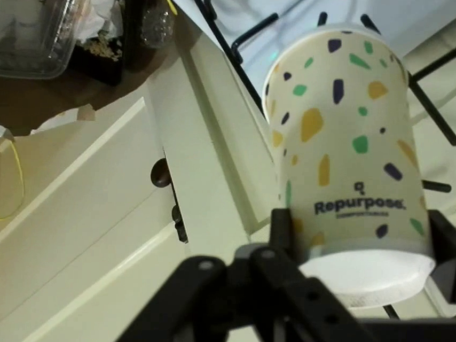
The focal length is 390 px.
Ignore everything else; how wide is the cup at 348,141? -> ~0.060 m
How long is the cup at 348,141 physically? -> ~0.134 m
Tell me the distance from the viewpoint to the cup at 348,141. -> ~0.160 m
